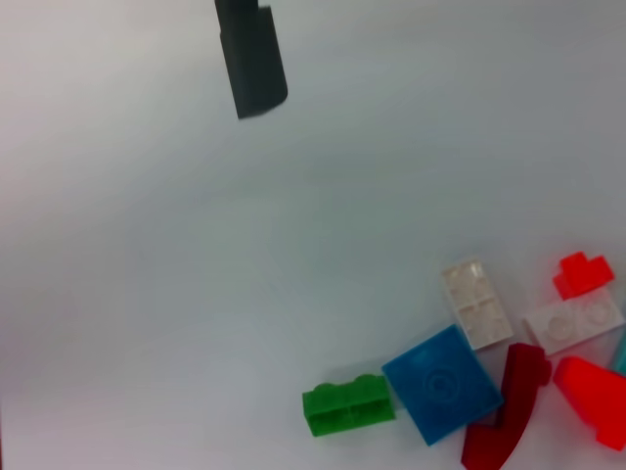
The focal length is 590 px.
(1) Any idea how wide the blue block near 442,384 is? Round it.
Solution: 0.03 m
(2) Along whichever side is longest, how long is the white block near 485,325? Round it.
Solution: 0.03 m
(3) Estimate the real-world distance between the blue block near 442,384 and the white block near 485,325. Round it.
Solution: 0.03 m
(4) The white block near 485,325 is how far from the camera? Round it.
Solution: 0.22 m
